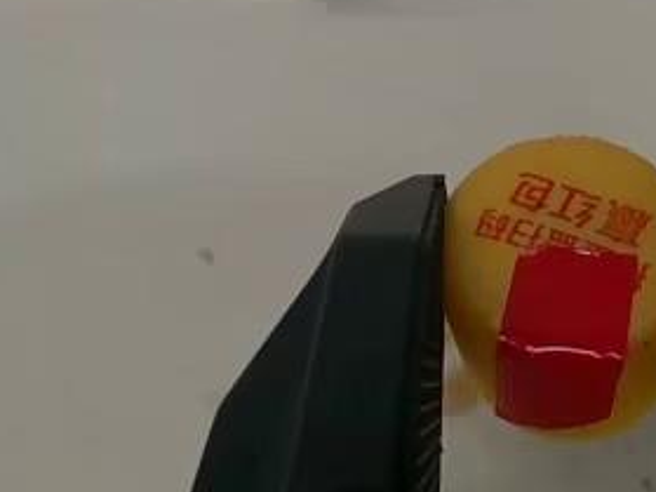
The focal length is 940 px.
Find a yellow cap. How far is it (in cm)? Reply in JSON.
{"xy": [570, 286], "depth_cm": 8.3}
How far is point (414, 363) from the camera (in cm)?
6.7
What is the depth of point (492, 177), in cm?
9.2
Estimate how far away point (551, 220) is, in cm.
8.8
